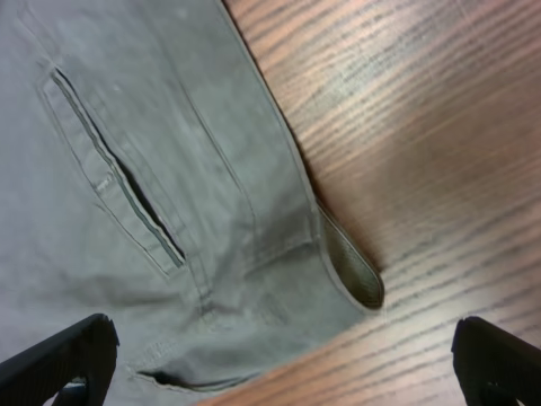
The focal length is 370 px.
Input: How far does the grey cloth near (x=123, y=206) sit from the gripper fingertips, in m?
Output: 0.170
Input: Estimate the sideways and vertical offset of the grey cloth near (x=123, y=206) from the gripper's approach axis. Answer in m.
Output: 0.102 left, 0.027 down
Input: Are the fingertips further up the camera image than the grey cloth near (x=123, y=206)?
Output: no
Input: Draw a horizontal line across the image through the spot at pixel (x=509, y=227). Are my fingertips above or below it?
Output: below
